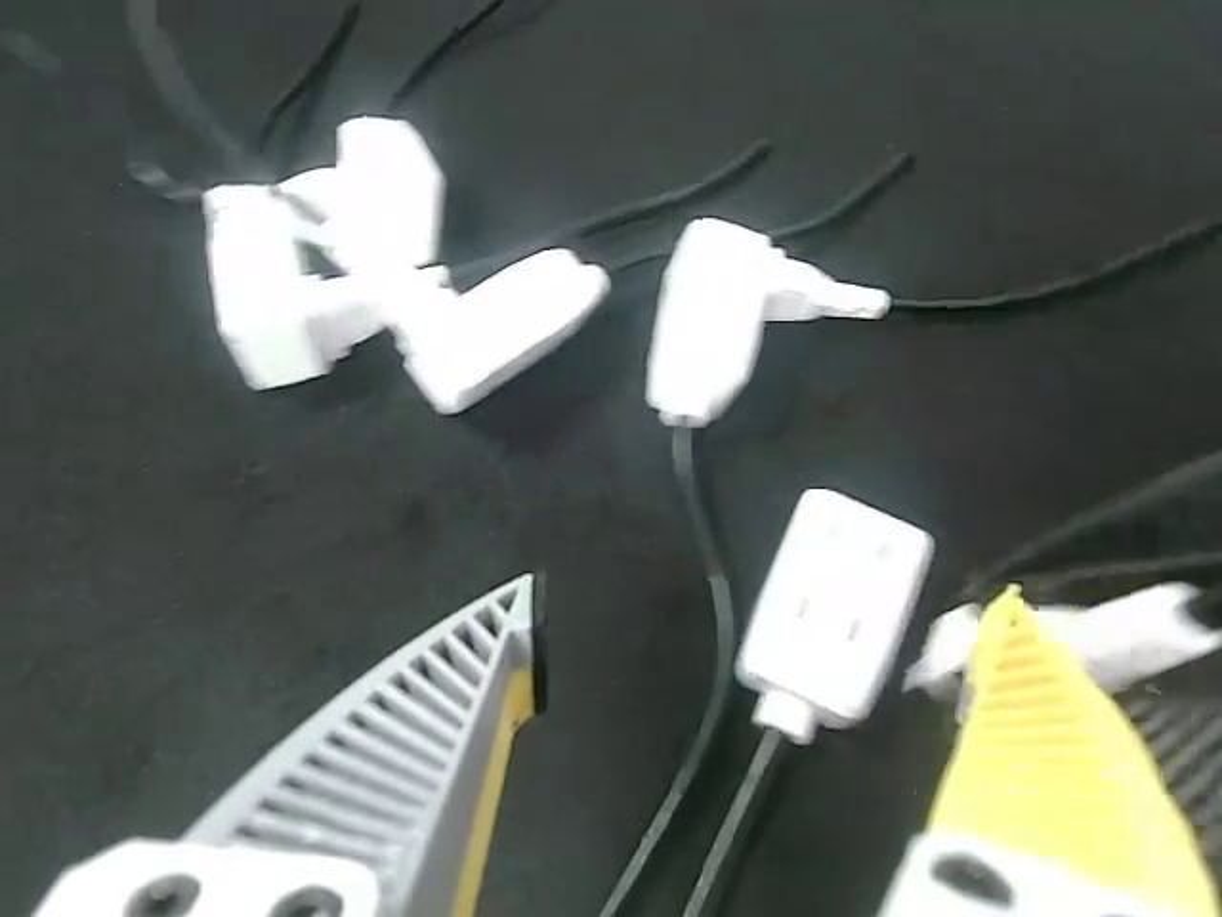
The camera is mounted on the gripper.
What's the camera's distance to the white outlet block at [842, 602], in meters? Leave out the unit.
0.198
